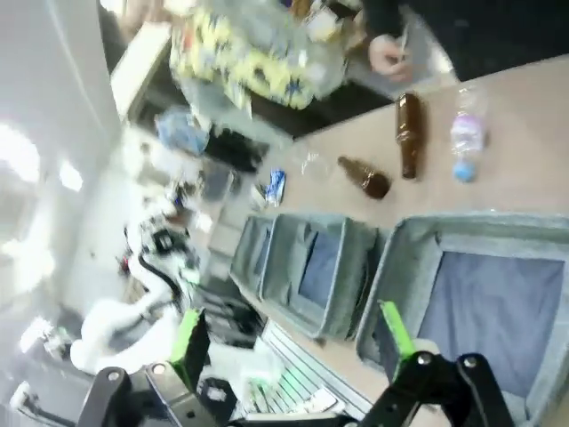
(1) For this image, determine the depth of the spot at pixel (232, 74). Measure in feet. Leave out the unit.
Solution: 3.6
(2) What distance is the basket @ (472, 233) from the camera at? Measure in feet. Leave out the unit.
Solution: 1.3
(3) Need the camera-distance difference: the spot at pixel (255, 389) minus the spot at pixel (527, 381). Measure in feet. Leave out the unit.
Solution: 2.3
(4) Which is further off, the spot at pixel (187, 134) or the spot at pixel (233, 304)?
Solution: spot at pixel (187, 134)
(5) Note to self: check how much farther the spot at pixel (122, 103) is from the camera than the spot at pixel (358, 53). Measure in feet. Leave out the unit.
Solution: 6.1
(6) Please compute the straight-line distance between the basket @ (472, 233) and the spot at pixel (232, 74). Measure in feet. Leave out the unit.
Solution: 3.4
(7) Quick check: how far is the spot at pixel (358, 53) from the spot at pixel (122, 103)? Measure in feet. Leave out the unit.
Solution: 12.1
(8) How far is it from the spot at pixel (527, 381) over to the spot at pixel (233, 304)? Measure in feet. Leave out the unit.
Solution: 8.0
